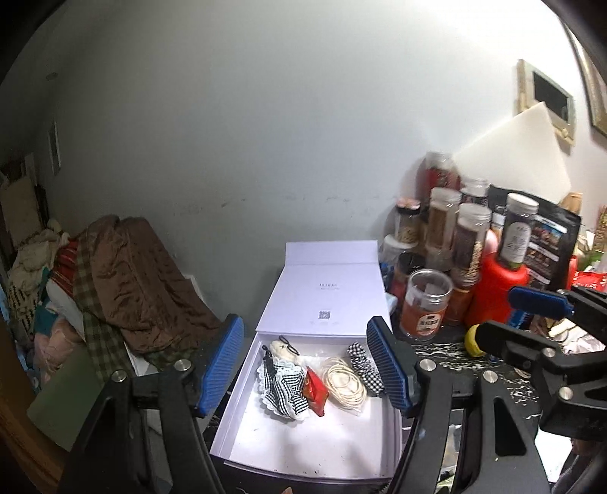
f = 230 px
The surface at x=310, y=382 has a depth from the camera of 28.1 centimeters.
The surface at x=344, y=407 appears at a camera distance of 28.9 centimeters.
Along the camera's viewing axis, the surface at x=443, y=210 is 35.4 centimeters out.
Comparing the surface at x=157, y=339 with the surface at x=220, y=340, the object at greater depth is the surface at x=157, y=339.
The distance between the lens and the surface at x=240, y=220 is 64.7 centimeters.
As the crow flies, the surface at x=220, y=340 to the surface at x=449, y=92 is 58.0 centimeters.
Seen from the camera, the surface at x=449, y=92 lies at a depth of 33.2 centimeters.
